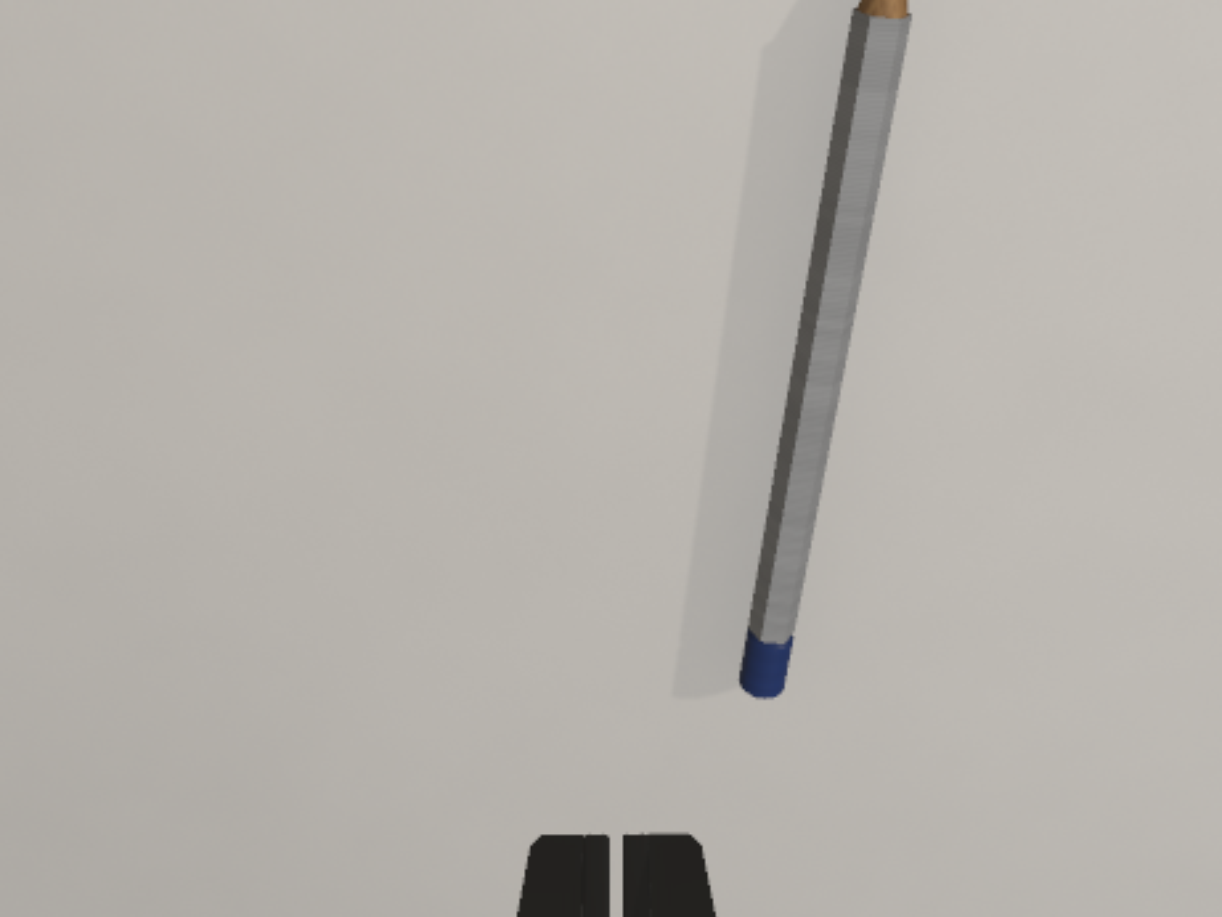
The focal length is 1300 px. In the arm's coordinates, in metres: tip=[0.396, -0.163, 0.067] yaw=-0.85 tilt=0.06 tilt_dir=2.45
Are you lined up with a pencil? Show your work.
Pencil: pixel (828, 314)
Going straight down, the gripper lands at: (648, 325)
Gap right in the image: about 0.024 m
Gap up in the image: about 0.005 m
Image right, in the arm's axes = (cos(yaw), sin(yaw)) = (cos(-0.85), sin(-0.85)) = (0.660, -0.751)
Image up, in the arm's axes = (-sin(yaw), cos(yaw)) = (0.751, 0.660)
Move = gap right * image right + gap up * image up = 0.024 * (0.660, -0.751) + 0.005 * (0.751, 0.660) = (0.020, -0.015) m
Target = tip + move = (0.396, -0.163) + (0.020, -0.015) = (0.416, -0.178) m
Distance to move = sqrt(0.020^2 + (-0.015)^2) = 0.025 m
Lined up (within 0.02 m)? 0.025 >= 0.02, so no
